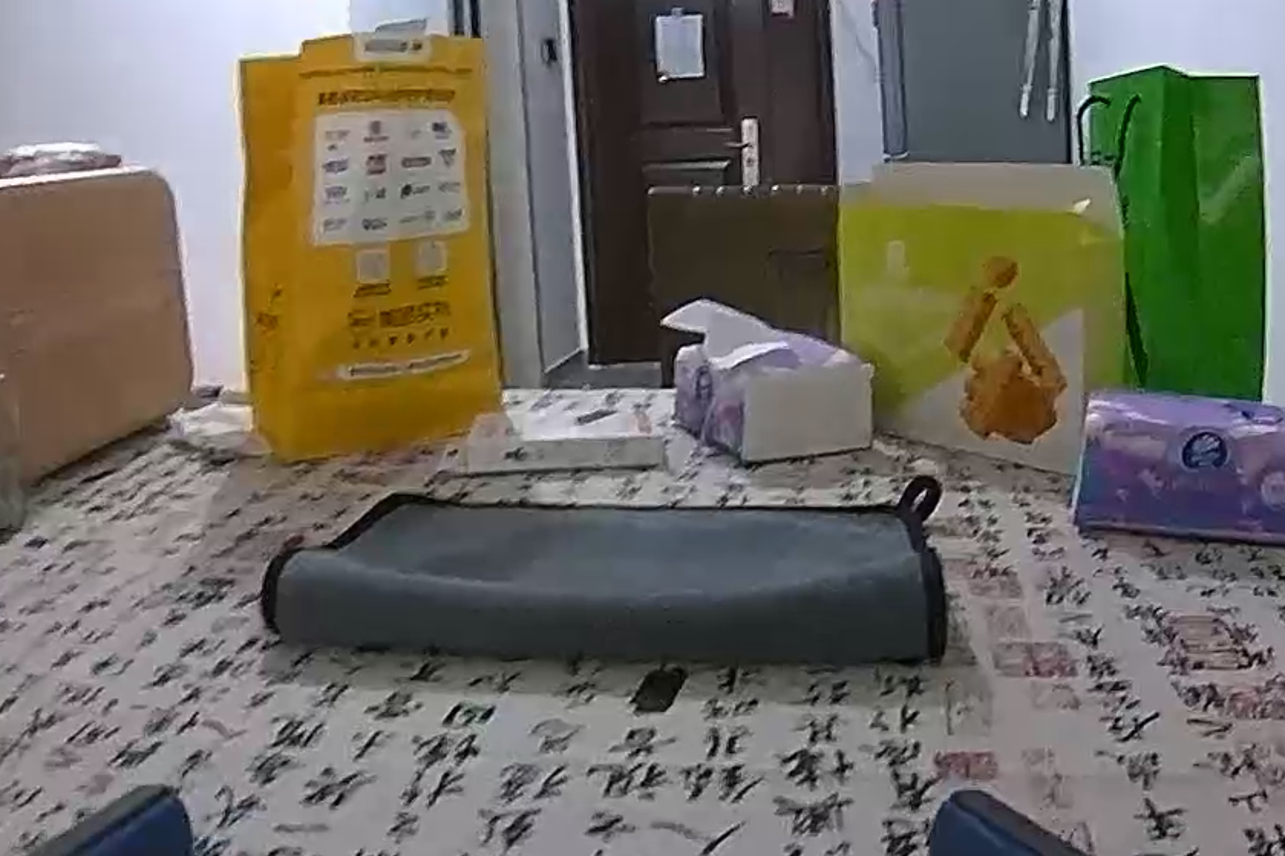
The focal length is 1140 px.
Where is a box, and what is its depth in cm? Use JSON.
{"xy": [754, 389], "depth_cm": 73.9}
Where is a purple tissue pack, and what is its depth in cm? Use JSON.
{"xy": [1178, 466], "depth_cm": 54.8}
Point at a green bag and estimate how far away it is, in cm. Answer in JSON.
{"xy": [1178, 141], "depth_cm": 65.4}
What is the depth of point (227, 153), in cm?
312.2
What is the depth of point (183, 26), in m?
3.02
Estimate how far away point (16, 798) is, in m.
0.38
